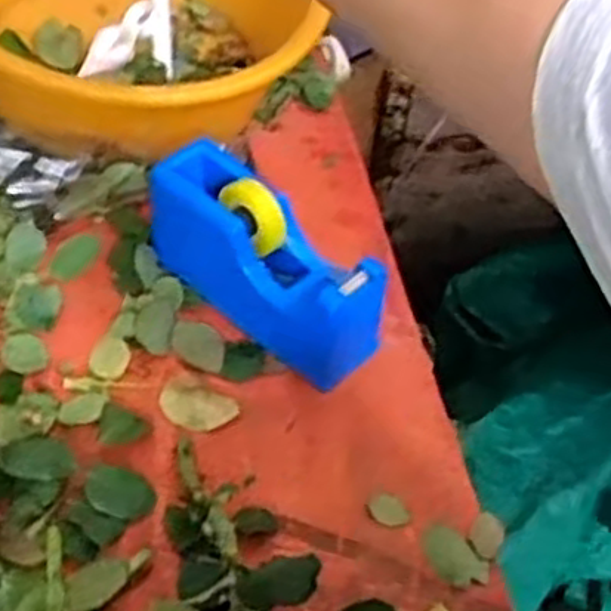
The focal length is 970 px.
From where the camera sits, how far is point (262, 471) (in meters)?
0.697

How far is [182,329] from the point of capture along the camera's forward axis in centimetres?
77.3

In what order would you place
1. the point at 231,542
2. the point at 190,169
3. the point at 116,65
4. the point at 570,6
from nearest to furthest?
the point at 570,6, the point at 231,542, the point at 190,169, the point at 116,65

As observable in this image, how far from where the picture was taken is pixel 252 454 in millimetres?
705

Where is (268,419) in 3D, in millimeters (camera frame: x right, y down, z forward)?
(-28, 86, 726)

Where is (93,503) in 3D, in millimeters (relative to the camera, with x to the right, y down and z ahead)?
(-143, 134, 651)

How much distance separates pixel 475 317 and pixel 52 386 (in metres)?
0.890

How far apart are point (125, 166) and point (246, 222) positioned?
0.551 feet

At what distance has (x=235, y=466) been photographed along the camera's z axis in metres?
0.695

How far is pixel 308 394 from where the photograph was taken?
2.426 feet

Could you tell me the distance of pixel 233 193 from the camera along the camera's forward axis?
0.732 meters

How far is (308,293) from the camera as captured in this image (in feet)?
2.375

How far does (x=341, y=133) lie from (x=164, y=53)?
0.189 meters

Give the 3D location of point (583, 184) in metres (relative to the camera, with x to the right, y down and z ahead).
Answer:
(0.097, -0.042, 0.336)

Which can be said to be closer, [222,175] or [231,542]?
[231,542]

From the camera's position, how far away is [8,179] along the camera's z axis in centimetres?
84.4

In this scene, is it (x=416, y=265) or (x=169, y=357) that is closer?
(x=169, y=357)

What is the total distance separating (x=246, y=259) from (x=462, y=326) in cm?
82.1

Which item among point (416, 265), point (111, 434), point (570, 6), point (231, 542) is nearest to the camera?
point (570, 6)

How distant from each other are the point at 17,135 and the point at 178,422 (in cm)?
33.6

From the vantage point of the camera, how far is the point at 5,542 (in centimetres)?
64.8

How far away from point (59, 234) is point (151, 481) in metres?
0.272
